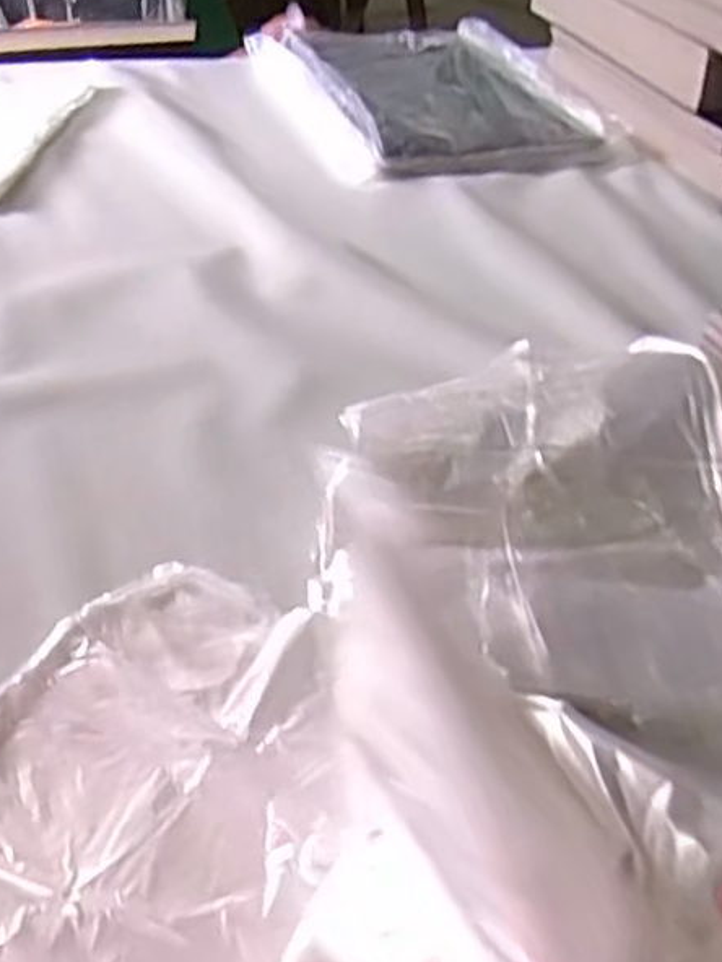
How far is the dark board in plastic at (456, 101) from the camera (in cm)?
115.7
